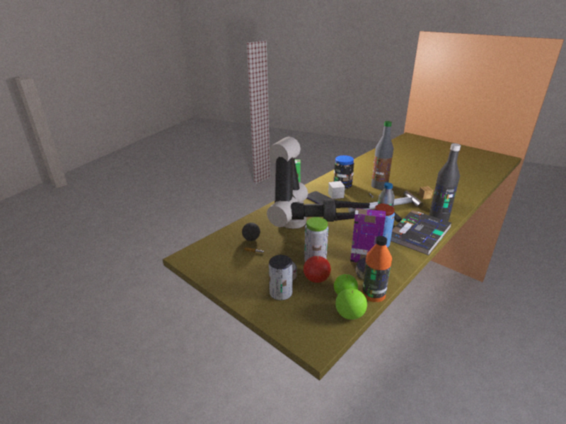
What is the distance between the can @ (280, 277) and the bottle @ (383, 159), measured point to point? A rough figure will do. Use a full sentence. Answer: distance from the can @ (280, 277) to the bottle @ (383, 159) is roughly 0.8 metres
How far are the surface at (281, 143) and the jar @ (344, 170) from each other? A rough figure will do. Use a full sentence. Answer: The distance of the surface at (281, 143) from the jar @ (344, 170) is about 0.5 metres.
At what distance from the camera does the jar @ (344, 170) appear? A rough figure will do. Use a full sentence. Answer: In camera coordinates, the jar @ (344, 170) has a depth of 1.7 metres.
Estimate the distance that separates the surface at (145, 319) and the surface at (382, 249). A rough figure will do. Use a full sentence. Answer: The segment joining the surface at (145, 319) and the surface at (382, 249) has a length of 1.7 metres.
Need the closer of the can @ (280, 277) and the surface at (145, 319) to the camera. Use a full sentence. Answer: Checking the can @ (280, 277) against the surface at (145, 319), the one with less depth is the can @ (280, 277).
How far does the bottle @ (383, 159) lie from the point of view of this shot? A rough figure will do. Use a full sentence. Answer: The distance from the camera to the bottle @ (383, 159) is 1.6 metres.
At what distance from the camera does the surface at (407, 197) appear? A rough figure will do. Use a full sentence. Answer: From the viewpoint of this photo, the surface at (407, 197) is 1.6 metres away.
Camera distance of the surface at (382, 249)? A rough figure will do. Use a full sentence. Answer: Looking through the camera, the surface at (382, 249) is about 1.0 metres away.
